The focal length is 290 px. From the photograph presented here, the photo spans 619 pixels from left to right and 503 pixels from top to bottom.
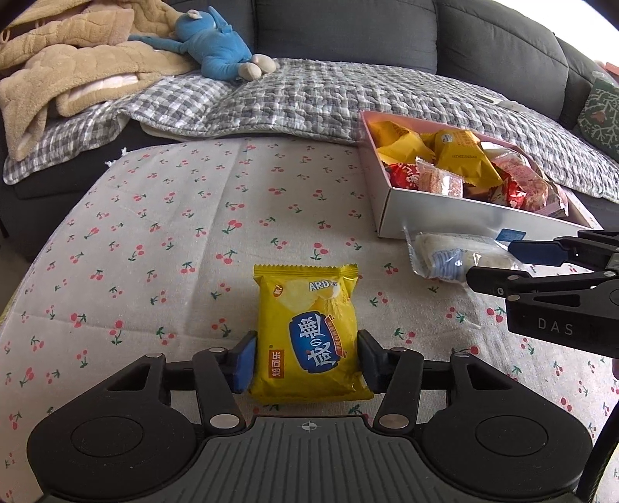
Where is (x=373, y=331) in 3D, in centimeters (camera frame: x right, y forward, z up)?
(3.9, 17.2, -3.9)

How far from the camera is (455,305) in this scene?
17.9cm

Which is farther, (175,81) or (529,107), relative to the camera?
(529,107)

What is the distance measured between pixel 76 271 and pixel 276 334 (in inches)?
7.75

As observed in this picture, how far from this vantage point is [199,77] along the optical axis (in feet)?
1.631

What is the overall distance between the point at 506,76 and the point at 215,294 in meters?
1.059

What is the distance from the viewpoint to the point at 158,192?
27.0 centimetres

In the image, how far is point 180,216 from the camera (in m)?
0.243

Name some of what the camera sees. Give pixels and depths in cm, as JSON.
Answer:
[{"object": "grey sofa", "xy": [348, 30], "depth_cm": 61.1}, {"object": "yellow biscuit packet", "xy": [309, 332], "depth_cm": 13.4}]

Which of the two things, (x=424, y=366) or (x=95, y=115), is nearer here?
(x=424, y=366)

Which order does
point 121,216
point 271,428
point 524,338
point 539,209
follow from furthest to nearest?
point 121,216 > point 539,209 > point 524,338 > point 271,428

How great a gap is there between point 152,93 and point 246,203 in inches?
12.47

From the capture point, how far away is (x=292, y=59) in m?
0.666

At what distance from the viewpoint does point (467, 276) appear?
0.573 feet

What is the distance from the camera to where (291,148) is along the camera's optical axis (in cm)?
34.5

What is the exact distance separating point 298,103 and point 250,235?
243 mm

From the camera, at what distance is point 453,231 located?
0.212 m

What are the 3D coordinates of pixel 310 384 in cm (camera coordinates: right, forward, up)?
(0.0, 12.2, -5.2)
